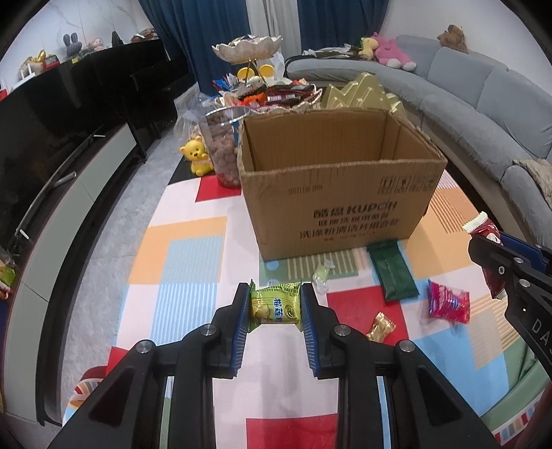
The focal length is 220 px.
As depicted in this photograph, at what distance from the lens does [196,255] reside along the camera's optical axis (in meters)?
0.32

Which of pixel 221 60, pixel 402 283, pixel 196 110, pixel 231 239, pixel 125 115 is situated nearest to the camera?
pixel 402 283

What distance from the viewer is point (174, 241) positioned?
0.35m

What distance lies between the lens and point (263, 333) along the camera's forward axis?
236 mm

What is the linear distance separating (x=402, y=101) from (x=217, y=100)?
1362 mm

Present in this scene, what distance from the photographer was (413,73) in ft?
4.78

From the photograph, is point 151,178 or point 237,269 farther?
point 151,178

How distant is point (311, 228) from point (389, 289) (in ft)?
0.43

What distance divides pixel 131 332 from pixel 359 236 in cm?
35.8

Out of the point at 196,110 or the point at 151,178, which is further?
the point at 151,178

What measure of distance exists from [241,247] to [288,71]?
1.87 metres

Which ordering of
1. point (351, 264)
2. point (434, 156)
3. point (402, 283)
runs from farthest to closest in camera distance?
1. point (351, 264)
2. point (402, 283)
3. point (434, 156)

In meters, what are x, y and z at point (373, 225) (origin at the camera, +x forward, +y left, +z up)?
(0.256, -0.124, 0.000)

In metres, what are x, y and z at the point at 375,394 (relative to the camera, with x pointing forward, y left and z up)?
(0.041, -0.028, -0.046)

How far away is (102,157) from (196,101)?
0.98 meters

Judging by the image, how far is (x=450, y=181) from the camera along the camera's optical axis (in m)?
0.38

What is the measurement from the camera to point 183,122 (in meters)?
0.45

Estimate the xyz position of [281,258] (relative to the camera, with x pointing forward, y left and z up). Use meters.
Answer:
(0.299, -0.007, -0.047)

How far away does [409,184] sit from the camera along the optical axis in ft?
0.67

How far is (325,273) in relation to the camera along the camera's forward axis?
0.27 metres

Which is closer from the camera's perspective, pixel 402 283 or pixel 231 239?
pixel 402 283

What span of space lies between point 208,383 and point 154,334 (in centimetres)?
26.1

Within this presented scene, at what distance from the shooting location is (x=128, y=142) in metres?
1.26
